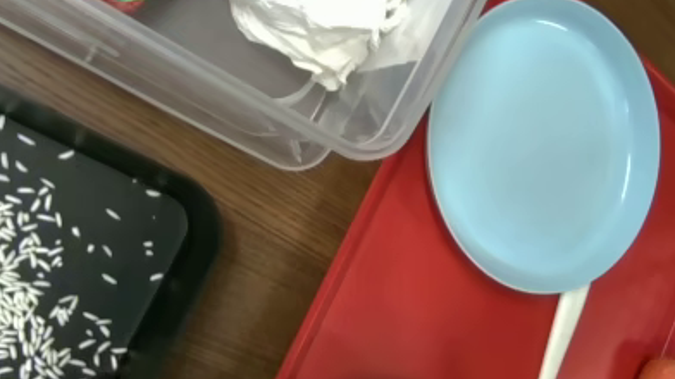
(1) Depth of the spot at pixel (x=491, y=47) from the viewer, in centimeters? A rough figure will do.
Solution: 33 cm
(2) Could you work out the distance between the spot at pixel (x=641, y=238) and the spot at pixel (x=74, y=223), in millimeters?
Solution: 363 mm
